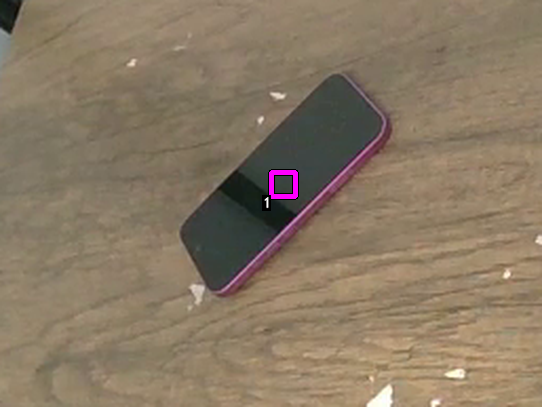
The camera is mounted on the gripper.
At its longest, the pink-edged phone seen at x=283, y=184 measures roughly 149mm.
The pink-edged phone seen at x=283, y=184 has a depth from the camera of 496mm.
